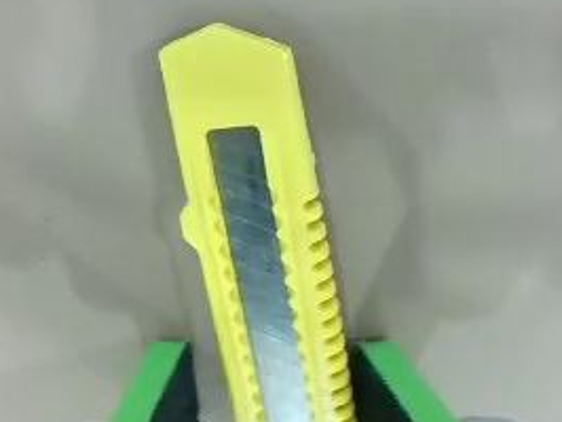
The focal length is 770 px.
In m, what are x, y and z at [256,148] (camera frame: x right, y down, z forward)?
(-0.004, -0.011, 0.131)

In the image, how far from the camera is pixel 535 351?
156 mm

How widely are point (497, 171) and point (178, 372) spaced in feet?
0.23

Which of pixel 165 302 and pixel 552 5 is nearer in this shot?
pixel 552 5

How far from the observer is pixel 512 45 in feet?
0.43

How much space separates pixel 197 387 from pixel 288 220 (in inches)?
1.65

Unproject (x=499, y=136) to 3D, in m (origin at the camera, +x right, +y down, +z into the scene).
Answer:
(0.041, -0.014, 0.139)

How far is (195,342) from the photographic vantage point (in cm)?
15.8

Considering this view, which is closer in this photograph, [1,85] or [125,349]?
[1,85]

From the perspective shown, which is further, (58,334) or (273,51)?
(58,334)

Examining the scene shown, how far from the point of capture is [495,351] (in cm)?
15.6

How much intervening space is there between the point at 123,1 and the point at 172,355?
68 mm

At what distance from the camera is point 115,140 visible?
0.14 metres

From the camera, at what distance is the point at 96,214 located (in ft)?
0.48

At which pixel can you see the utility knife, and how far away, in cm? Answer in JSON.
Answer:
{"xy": [260, 309], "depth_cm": 14.2}

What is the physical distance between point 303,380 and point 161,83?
0.207 ft

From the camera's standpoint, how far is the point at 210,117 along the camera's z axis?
0.422ft

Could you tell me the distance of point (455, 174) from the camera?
142mm
